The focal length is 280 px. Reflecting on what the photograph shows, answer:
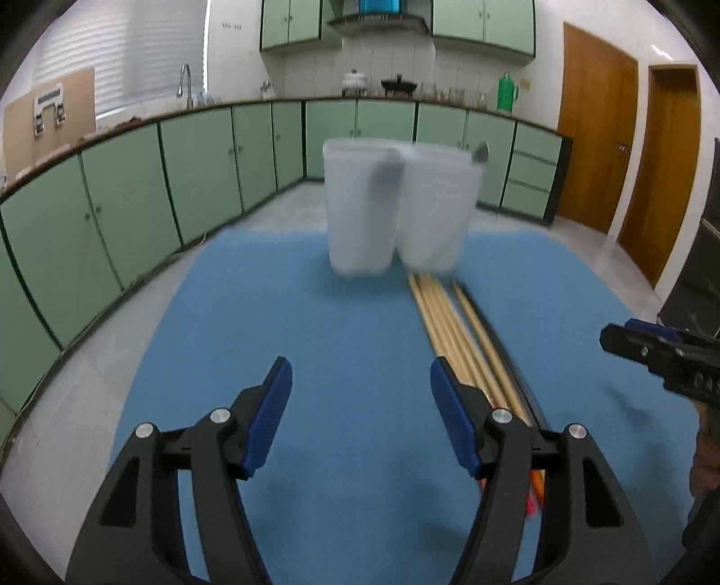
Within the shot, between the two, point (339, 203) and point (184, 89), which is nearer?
point (339, 203)

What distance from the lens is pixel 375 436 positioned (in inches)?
5.77

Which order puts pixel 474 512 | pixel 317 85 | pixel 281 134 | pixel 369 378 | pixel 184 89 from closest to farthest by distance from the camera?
pixel 474 512 < pixel 369 378 < pixel 184 89 < pixel 281 134 < pixel 317 85

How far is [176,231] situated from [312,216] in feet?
2.70

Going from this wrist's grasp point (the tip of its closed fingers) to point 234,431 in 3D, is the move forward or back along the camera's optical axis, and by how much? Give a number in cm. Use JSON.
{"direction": "back", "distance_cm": 6.3}

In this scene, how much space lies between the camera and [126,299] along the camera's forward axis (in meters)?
0.96

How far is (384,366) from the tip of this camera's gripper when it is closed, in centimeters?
6.2

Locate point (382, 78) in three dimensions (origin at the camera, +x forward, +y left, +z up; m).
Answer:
(1.955, -0.186, 1.982)

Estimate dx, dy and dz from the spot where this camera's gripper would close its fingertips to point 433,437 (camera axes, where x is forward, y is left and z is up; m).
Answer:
(0.015, -0.043, -0.050)

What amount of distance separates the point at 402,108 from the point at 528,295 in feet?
6.41

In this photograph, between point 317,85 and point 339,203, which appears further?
point 317,85

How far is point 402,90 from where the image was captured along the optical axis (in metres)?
1.76

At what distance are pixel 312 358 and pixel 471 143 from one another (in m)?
2.02

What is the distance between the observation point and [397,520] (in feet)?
0.35

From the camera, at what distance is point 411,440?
14.4cm

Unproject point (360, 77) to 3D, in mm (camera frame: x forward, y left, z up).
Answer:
(1773, 14, 1799)

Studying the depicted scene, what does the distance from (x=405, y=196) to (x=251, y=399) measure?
20.4 centimetres

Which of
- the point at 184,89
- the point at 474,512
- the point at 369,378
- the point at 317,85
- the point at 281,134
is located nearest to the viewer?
the point at 474,512

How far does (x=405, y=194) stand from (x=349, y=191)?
51mm

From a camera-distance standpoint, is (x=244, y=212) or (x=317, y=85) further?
(x=317, y=85)

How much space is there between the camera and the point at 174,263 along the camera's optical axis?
1.20 meters

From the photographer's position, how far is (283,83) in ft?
7.14

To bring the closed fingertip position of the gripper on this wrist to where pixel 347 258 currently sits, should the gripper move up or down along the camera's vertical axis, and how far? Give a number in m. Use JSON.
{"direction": "up", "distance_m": 0.070}

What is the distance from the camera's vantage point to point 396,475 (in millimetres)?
127

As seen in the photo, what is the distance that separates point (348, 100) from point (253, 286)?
6.888ft

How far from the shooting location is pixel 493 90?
170.7 centimetres

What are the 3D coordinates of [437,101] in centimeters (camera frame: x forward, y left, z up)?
(154.9, -52.9, 135.8)
